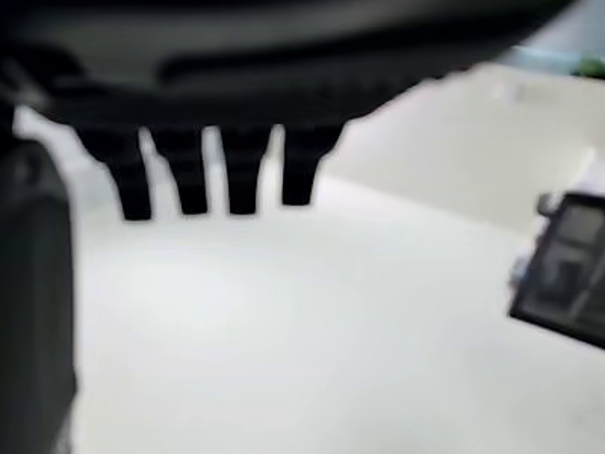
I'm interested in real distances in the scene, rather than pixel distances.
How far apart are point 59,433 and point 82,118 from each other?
73mm

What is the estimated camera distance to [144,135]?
0.126 metres

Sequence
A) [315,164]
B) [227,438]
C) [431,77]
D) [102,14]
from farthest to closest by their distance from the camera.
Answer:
1. [227,438]
2. [315,164]
3. [431,77]
4. [102,14]

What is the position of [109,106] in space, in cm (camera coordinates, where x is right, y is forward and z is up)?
(-3.0, 6.7, 1.9)

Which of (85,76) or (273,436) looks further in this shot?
(273,436)

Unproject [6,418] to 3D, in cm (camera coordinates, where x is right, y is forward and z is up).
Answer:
(-5.4, 7.8, -3.5)

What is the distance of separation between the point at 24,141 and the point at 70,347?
0.168ft

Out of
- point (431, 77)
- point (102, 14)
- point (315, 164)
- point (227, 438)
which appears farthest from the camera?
point (227, 438)

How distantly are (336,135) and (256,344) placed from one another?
100.3 centimetres

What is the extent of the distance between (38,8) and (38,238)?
5.1 centimetres

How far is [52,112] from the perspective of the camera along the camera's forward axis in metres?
0.069

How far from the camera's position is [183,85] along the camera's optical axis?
0.200 feet

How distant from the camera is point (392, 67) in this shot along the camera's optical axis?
64mm

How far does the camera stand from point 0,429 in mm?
77

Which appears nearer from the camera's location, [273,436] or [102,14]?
[102,14]

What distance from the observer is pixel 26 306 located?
0.080m

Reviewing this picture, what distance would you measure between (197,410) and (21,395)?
926mm

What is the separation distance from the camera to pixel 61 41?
0.166 feet

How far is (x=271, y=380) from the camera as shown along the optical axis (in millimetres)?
1012

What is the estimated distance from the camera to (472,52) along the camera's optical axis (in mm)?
64

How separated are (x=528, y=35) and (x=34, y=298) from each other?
0.305 feet

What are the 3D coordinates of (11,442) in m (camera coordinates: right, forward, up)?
(-0.055, 0.080, -0.041)

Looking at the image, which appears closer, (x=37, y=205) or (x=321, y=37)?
(x=321, y=37)
